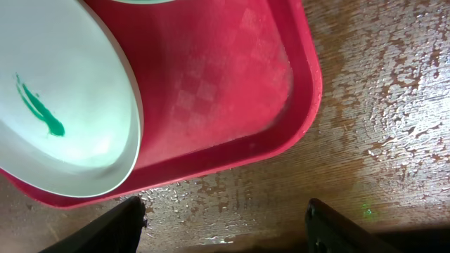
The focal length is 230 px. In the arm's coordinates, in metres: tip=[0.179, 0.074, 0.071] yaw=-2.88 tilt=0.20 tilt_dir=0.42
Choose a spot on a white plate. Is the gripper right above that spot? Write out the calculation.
White plate: at (63, 105)
Spot straight below the gripper: (245, 126)
Offset right in the image: about -0.150 m
Offset up in the image: about 0.005 m
Image right, in the arm's axes = (cos(yaw), sin(yaw)) = (cos(-2.88), sin(-2.88)) = (-0.966, -0.259)
Image up, in the arm's axes = (-sin(yaw), cos(yaw)) = (0.259, -0.966)
Move = offset right * image right + offset up * image up = -0.150 * (-0.966, -0.259) + 0.005 * (0.259, -0.966) = (0.146, 0.034) m
Target = tip + move = (0.179, 0.074) + (0.146, 0.034) = (0.325, 0.108) m
Distance to move = sqrt(0.146^2 + 0.034^2) = 0.150 m
Lined up (within 0.02 m)? 0.150 >= 0.02, so no
